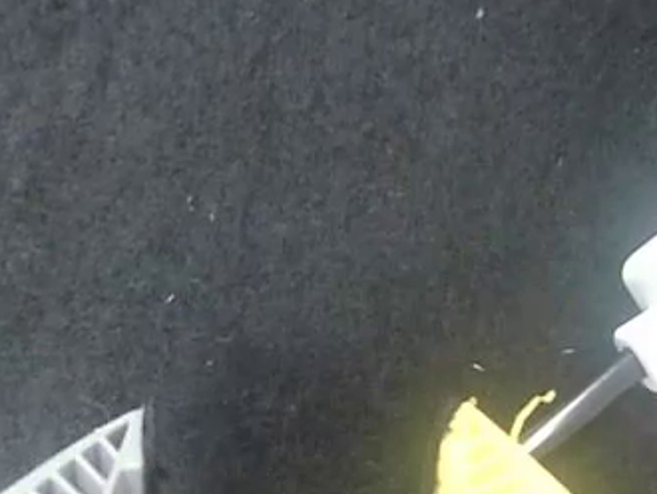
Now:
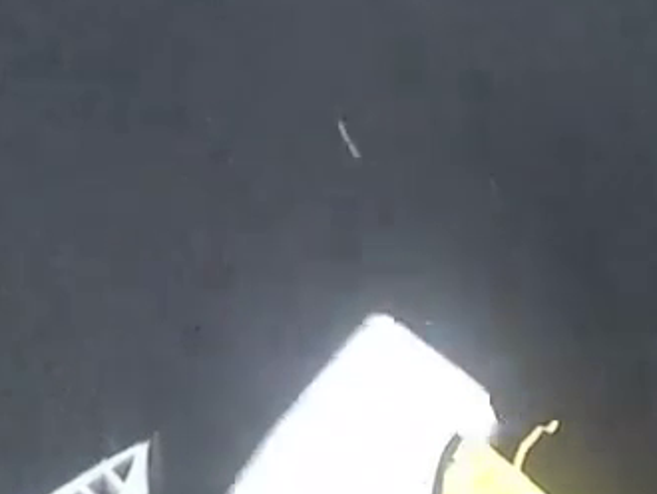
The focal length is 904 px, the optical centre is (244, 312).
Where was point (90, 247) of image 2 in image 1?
out of view
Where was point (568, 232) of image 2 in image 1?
out of view
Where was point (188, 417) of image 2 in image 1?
[585, 154]
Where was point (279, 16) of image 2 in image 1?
out of view
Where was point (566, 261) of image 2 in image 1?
out of view
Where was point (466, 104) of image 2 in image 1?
out of view
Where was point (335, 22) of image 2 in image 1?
out of view
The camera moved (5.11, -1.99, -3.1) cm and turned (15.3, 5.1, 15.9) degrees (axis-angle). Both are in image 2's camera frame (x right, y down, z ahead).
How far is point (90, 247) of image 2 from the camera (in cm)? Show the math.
Same point in image 1: out of view, so can't triangulate
Depth by eye ≈ 20.1 cm
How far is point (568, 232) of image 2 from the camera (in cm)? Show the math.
Same point in image 1: out of view, so can't triangulate
Depth by eye ≈ 21.2 cm
